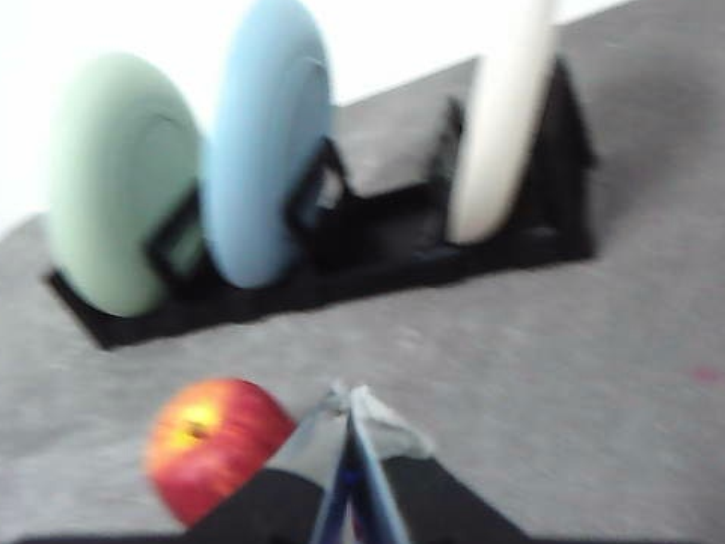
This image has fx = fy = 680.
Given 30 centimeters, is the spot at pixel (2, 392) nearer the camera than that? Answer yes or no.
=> No.
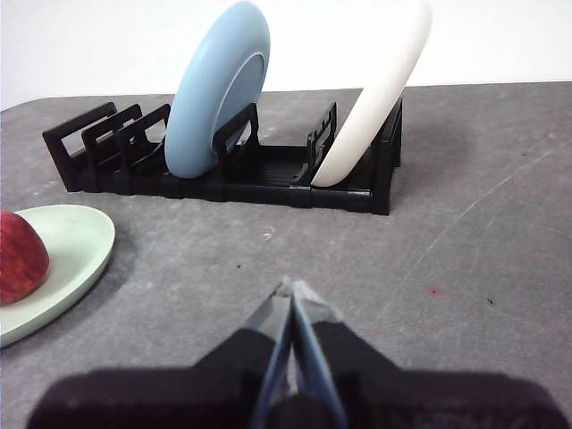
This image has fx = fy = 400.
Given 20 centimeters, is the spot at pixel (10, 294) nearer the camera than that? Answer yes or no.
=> No.
